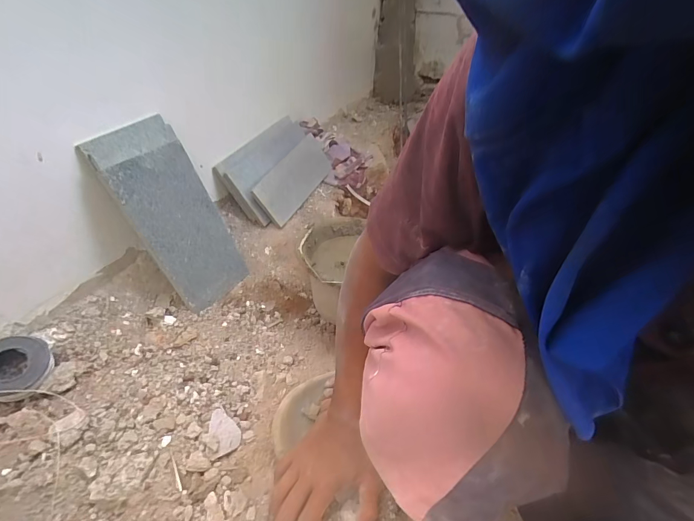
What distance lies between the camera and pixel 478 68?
170mm

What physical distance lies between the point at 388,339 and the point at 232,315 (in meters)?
0.532

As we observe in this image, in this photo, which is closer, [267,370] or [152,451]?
[152,451]

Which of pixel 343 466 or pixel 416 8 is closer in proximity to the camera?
pixel 343 466

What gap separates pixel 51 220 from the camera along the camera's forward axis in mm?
572

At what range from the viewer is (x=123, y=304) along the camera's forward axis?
651 mm

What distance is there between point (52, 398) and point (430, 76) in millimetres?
1464

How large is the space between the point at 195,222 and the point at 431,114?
0.547m

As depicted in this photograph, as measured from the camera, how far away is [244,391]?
0.568 m

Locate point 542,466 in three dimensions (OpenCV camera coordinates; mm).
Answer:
(102, 108, 185)

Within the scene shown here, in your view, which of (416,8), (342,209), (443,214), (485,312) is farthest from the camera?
(416,8)

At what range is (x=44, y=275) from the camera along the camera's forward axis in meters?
0.577

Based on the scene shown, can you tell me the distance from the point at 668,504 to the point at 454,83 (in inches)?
13.32

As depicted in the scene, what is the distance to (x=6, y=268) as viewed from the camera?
0.535 meters

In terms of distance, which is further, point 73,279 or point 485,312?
point 73,279

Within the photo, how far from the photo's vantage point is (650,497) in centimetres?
26.5

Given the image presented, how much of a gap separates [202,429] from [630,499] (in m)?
0.489

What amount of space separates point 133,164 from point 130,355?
31.7cm

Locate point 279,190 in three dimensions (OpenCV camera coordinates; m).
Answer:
(-0.169, -0.178, 0.896)

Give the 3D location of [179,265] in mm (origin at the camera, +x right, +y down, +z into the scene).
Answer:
(-307, 9, 649)

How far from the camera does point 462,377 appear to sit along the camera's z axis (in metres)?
0.196

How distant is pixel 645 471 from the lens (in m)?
0.273

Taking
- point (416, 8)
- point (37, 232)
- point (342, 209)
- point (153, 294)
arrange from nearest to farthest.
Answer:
point (37, 232) → point (153, 294) → point (342, 209) → point (416, 8)
